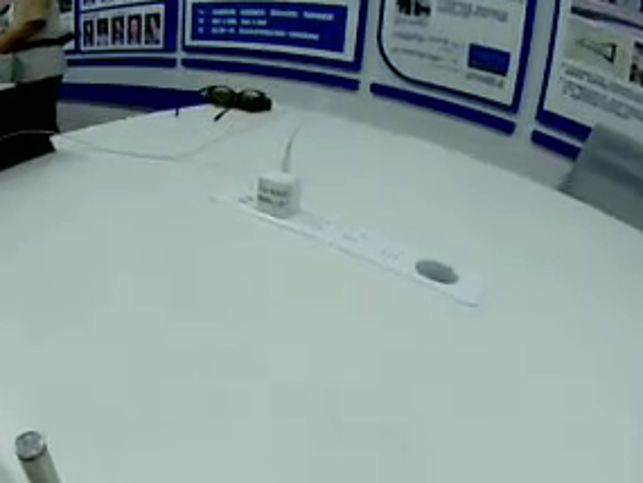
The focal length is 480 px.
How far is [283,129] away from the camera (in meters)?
0.879

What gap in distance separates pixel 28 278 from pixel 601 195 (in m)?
1.626

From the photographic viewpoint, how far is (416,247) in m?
0.463

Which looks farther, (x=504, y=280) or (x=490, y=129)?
(x=490, y=129)

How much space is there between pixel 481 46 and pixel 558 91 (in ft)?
1.217

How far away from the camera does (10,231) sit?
0.394 meters

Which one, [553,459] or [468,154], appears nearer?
[553,459]

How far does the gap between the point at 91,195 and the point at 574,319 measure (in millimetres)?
514

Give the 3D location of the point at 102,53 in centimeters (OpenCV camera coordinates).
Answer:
(-154.8, -151.8, 314.6)

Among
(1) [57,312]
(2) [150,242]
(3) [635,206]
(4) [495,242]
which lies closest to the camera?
(1) [57,312]

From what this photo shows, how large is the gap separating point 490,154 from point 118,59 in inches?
101.90

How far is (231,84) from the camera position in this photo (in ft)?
8.775

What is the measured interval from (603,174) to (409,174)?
1.121m

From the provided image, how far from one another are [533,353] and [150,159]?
53.7 cm

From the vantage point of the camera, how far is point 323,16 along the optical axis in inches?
87.51

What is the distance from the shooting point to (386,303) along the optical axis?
1.174ft

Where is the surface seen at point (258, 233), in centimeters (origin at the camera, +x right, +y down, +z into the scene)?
(-5.8, -0.8, 43.8)

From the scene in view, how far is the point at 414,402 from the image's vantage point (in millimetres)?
260

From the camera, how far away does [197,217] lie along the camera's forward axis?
0.453 meters

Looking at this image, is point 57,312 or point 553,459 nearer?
point 553,459

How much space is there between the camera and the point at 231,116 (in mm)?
969

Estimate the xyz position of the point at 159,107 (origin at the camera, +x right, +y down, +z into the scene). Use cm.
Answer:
(-106.1, -96.5, 305.5)

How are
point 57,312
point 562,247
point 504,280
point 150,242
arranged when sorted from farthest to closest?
point 562,247
point 504,280
point 150,242
point 57,312
